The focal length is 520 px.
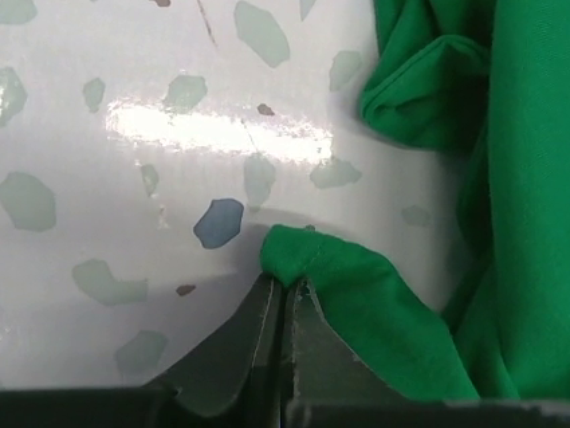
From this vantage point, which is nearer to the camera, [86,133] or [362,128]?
[86,133]

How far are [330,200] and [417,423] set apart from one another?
13.0 centimetres

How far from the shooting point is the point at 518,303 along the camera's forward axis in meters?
0.134

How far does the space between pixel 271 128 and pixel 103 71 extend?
0.047 meters

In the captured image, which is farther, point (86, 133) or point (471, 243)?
point (471, 243)

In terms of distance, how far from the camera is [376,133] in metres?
0.165

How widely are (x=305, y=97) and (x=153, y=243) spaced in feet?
0.198

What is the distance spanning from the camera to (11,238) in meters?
0.129

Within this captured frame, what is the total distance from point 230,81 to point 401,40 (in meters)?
0.053

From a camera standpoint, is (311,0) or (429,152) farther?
(429,152)

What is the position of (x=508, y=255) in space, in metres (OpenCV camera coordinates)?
(0.058, 0.011, 0.133)

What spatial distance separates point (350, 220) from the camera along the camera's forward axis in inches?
6.45

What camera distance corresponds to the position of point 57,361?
13.5cm

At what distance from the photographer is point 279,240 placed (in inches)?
5.75

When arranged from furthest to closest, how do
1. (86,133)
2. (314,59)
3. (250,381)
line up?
(314,59)
(86,133)
(250,381)

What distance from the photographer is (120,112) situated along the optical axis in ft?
0.446

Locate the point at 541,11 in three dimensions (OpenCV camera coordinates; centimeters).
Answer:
(6.5, -5.2, 12.8)

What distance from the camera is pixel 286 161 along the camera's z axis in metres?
0.154

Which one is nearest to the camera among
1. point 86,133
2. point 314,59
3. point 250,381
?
point 250,381

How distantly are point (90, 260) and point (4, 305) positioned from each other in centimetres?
2.2

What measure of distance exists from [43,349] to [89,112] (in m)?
0.060

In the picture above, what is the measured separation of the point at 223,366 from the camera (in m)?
0.084

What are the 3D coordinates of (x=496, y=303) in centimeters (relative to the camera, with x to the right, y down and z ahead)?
(5.9, 2.5, 14.3)
